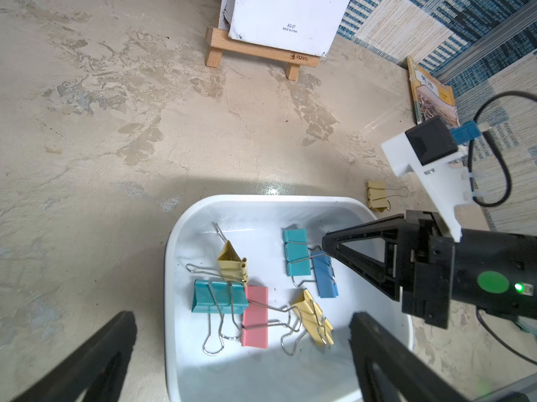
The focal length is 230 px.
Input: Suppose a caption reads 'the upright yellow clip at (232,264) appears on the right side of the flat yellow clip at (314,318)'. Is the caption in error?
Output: yes
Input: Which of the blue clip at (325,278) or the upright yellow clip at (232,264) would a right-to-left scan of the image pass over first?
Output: the blue clip
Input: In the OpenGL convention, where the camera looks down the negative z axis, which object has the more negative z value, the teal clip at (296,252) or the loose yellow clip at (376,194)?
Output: the loose yellow clip
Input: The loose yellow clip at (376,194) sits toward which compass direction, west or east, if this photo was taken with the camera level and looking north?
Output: east
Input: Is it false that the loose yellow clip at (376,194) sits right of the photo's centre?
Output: no
